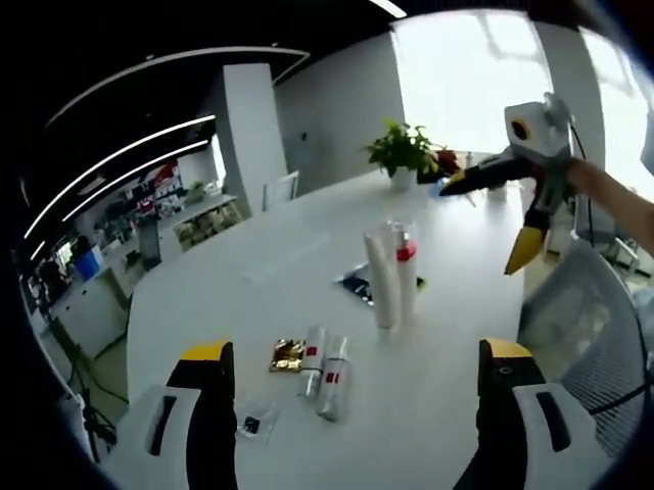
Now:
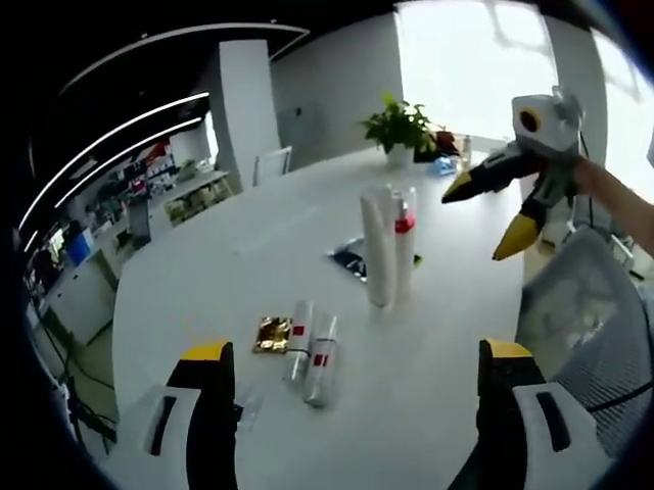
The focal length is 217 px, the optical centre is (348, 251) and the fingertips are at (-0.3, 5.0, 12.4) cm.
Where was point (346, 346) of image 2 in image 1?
[356, 367]
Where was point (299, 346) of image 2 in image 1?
[313, 365]
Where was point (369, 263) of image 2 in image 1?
[375, 289]
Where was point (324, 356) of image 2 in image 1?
[335, 374]
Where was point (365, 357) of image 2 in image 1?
[373, 375]
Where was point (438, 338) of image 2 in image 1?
[443, 357]
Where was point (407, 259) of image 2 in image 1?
[409, 285]
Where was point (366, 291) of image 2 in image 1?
[373, 315]
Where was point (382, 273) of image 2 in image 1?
[387, 298]
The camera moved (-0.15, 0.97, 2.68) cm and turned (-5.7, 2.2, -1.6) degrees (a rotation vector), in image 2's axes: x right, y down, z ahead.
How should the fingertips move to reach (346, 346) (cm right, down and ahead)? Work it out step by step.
In image 1: (356, 367)
Lens distortion: small
Corrected for the turn = (356, 367) rotated by (5.7, -2.2, 1.6) degrees = (345, 341)
Shift in y = 341 - 346 = -5 px, too small to triangulate
Estimated depth ≈ 26.6 cm
Right of the camera ≈ -0.2 cm
Down from the camera ≈ 12.6 cm
From the fingertips = (right, down, depth) - fingertips = (-0.2, 12.6, 26.6) - (-0.3, 5.0, 12.4) = (0.1, 7.6, 14.2) cm
Would closing now pinch that exact spot? no
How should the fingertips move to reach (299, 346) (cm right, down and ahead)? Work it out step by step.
In image 1: (313, 365)
Lens distortion: too large to triangulate
Estimated depth ≈ 24.1 cm
Right of the camera ≈ -5.9 cm
Down from the camera ≈ 11.6 cm
From the fingertips = (right, down, depth) - fingertips = (-5.9, 11.6, 24.1) - (-0.3, 5.0, 12.4) = (-5.6, 6.6, 11.7) cm
Would closing now pinch that exact spot? no
